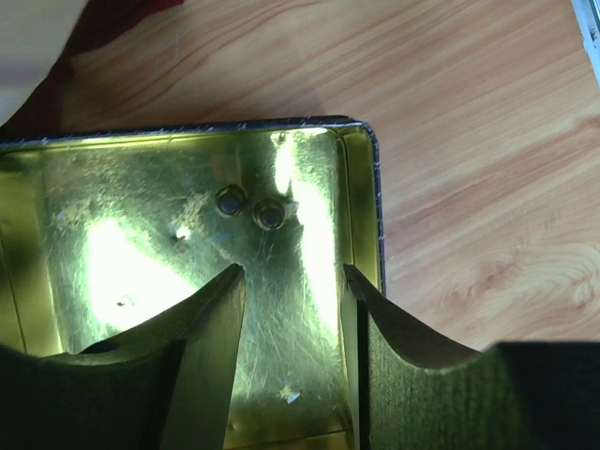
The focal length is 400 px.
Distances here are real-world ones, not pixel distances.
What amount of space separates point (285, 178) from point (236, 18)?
0.264ft

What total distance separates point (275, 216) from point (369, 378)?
0.137 meters

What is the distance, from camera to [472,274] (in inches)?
8.97

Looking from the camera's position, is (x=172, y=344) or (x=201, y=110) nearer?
(x=172, y=344)

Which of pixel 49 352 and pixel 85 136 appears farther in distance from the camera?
pixel 49 352

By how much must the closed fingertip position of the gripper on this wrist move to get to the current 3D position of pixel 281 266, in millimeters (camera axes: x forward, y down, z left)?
(62, 3, 7)

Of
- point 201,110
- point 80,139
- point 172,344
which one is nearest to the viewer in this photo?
point 172,344

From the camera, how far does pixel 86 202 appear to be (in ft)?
0.642

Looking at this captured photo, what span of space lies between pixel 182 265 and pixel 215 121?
0.243 feet

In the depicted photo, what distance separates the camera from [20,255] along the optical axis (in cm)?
19.4

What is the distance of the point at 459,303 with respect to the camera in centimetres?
23.0

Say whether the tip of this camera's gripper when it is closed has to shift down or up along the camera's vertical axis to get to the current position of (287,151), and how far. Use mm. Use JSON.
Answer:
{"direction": "up", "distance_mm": 56}

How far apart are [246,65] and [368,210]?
0.308 ft

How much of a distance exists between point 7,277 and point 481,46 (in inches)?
10.29

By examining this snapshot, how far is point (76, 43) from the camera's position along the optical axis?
0.598 ft

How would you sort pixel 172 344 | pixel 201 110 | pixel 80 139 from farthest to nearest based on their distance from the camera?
pixel 201 110
pixel 80 139
pixel 172 344

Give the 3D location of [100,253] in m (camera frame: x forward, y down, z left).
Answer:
(0.200, 0.014, 0.098)

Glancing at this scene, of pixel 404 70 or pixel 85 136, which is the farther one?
pixel 404 70

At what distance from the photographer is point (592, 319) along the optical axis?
241mm

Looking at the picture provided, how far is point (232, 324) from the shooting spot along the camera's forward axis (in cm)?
11.9

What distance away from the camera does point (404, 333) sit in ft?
0.274

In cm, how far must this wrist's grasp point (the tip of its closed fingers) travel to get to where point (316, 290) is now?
6.9

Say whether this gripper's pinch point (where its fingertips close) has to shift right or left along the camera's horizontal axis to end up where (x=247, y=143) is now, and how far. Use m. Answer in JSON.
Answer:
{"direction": "left", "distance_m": 0.023}

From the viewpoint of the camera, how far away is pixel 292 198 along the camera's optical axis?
207mm

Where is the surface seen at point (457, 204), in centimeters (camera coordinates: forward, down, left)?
(22.1, -1.1, -8.7)

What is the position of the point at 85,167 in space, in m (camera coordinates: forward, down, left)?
(0.193, -0.027, 0.102)

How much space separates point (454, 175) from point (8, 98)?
0.196 metres
